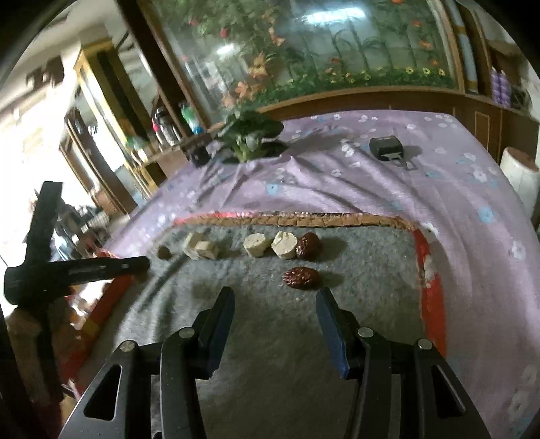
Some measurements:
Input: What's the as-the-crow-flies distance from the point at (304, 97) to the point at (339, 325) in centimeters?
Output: 129.8 centimetres
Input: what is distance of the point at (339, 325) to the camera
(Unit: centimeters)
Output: 8.1 centimetres
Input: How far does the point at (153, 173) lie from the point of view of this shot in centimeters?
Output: 194.8 centimetres
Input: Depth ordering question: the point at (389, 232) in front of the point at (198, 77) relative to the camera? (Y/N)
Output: Y
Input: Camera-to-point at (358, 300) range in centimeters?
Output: 14.7 centimetres
